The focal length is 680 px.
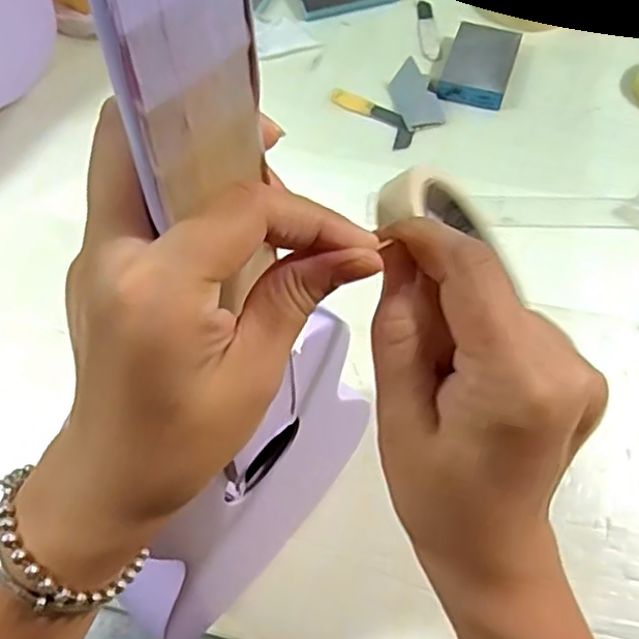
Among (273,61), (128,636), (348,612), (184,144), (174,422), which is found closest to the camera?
(184,144)

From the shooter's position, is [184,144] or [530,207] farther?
[530,207]

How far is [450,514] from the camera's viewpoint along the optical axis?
212mm

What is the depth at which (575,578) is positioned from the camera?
0.522 meters

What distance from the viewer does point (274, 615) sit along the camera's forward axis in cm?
50.8

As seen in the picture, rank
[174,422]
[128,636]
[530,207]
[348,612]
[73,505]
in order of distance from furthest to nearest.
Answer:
[128,636] > [530,207] > [348,612] > [73,505] > [174,422]

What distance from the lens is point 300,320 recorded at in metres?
0.208

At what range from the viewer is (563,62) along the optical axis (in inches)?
30.08

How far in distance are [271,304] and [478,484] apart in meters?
0.083

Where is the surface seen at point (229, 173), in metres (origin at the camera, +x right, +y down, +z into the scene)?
(-0.025, -0.040, 0.189)

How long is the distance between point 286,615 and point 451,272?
393 millimetres

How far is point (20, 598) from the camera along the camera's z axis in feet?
0.712

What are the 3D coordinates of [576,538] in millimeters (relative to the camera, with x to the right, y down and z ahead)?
(198, 169, 526)

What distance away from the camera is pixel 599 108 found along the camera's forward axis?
0.725 meters

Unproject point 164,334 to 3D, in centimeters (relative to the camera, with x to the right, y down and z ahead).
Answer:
(-4.0, 0.4, 17.7)

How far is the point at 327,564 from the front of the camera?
1.715 ft

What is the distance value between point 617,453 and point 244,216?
1.542 ft

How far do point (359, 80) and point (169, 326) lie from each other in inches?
25.08

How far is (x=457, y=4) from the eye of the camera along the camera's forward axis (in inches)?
31.94

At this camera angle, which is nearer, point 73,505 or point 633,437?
point 73,505

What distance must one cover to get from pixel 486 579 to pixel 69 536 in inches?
5.21

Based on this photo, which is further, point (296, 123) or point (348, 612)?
point (296, 123)

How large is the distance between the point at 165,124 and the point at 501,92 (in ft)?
2.098
